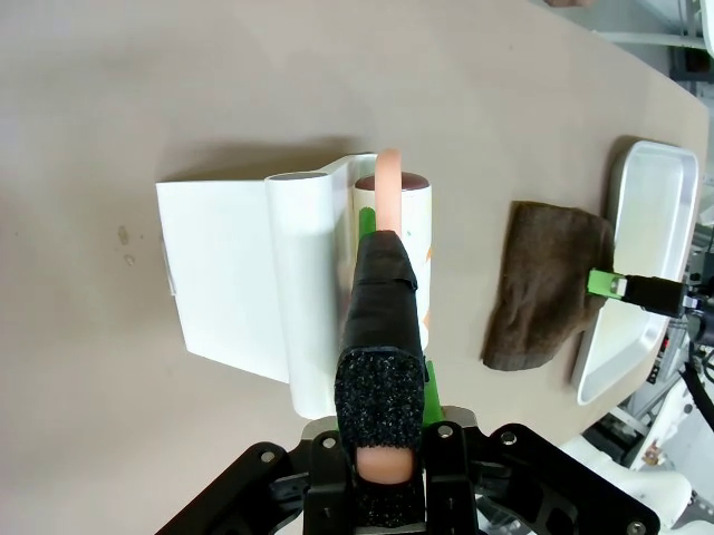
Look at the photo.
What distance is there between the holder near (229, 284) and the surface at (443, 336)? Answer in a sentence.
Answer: The Euclidean distance from the holder near (229, 284) to the surface at (443, 336) measures 20.5 cm.
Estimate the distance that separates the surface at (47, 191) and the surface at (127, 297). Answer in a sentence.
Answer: The vector from the surface at (47, 191) to the surface at (127, 297) has a length of 7.7 cm.
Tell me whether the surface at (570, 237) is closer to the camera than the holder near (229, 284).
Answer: No
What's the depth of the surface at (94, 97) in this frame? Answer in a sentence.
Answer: The picture puts the surface at (94, 97) at a depth of 15.6 cm.
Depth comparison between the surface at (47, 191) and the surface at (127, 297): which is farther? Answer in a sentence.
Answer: Ranking the surface at (47, 191) and the surface at (127, 297) by depth, the farther comes out as the surface at (127, 297).
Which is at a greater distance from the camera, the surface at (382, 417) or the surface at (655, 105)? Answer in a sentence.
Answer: Of the surface at (382, 417) and the surface at (655, 105), the more remote from the camera is the surface at (655, 105).
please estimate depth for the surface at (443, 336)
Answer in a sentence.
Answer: The surface at (443, 336) has a depth from the camera of 33.8 cm.
